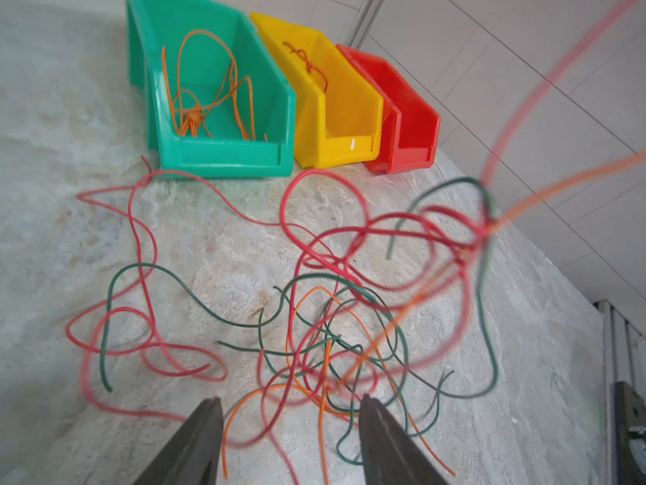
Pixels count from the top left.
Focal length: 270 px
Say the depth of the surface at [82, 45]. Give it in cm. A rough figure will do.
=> 26 cm
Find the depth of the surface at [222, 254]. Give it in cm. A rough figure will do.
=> 21 cm
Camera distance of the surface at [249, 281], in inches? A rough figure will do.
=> 8 in
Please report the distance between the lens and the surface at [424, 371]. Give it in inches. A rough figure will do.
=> 10 in
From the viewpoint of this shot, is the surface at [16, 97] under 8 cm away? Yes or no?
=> No
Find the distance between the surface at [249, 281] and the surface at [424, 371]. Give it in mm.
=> 174 mm
